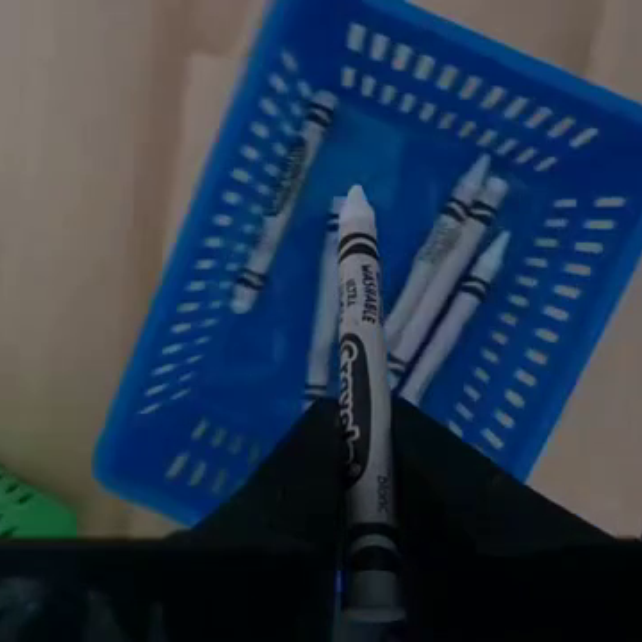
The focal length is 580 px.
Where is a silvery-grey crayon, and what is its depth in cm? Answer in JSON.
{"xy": [357, 384], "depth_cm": 9.6}
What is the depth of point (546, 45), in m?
0.20
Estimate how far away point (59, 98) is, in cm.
20.9
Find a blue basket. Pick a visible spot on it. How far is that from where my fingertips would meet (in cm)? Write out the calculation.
Where the fingertips would meet: at (363, 427), depth ≈ 11.0 cm
Blue basket: at (591, 197), depth ≈ 17.1 cm
Ahead = object depth - fingertip depth = 17.1 - 11.0 = 6.1 cm
Right of the fingertips ≈ 7.4 cm
Down from the fingertips ≈ -5.8 cm
Distance = √(ahead² + right² + down²) = √(6.1² + 7.4² + (-5.8)²) = 11.2 cm
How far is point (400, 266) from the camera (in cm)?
20.5
